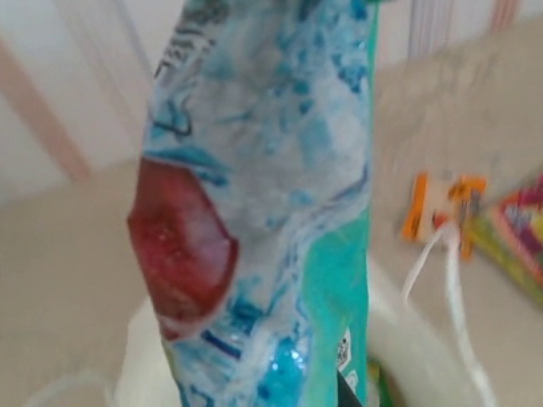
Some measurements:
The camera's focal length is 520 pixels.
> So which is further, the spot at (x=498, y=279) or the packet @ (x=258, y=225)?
The spot at (x=498, y=279)
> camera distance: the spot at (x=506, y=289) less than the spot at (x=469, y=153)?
Yes
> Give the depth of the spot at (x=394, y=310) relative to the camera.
322 mm
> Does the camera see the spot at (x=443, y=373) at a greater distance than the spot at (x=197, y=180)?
Yes
